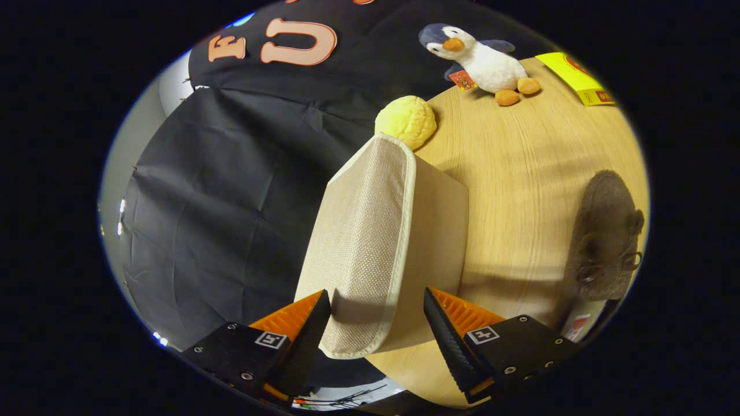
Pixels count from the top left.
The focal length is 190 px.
Locate the beige fabric storage box and estimate the distance from the camera (cm).
439,242, 20.6cm
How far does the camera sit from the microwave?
There isn't a microwave in this view.
How far away from the viewer does the wooden table located at 520,161 sit?
18.7cm, roughly.
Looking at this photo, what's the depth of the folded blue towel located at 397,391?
I can't answer that: there isn't a folded blue towel in the photo.
What's the range from the camera to pixel 444,333?
I'd say 8.2cm.
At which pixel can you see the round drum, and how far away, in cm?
No round drum in view, so I can't say.
Estimate the distance between the camera and pixel 494,212.
Around 21.5cm.
